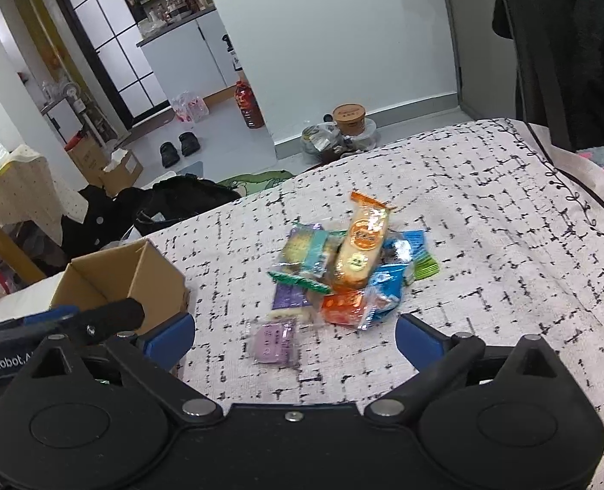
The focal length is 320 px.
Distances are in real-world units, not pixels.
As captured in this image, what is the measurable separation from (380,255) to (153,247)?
0.810 ft

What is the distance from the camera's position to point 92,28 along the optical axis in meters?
2.000

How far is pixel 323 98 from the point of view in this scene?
1.310 m

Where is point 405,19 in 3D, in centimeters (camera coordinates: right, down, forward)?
(43.6, -93.5, 104.3)

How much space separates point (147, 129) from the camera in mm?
2583

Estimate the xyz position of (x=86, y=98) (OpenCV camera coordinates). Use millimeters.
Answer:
(-2057, -1397, 2317)

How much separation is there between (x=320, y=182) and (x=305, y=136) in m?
0.857

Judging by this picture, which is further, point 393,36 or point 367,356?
point 393,36

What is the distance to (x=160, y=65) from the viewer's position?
6.712ft

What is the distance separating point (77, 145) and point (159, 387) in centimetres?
206.6

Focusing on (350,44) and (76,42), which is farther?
(76,42)

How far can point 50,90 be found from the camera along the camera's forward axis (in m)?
1.980

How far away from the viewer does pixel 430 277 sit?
29.5 cm

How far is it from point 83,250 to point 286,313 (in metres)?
1.381

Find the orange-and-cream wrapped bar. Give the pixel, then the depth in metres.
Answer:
(361, 252), 0.303 metres

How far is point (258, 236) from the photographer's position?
16.74 inches

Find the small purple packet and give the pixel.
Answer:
(275, 342)

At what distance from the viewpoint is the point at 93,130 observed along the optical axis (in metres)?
2.446
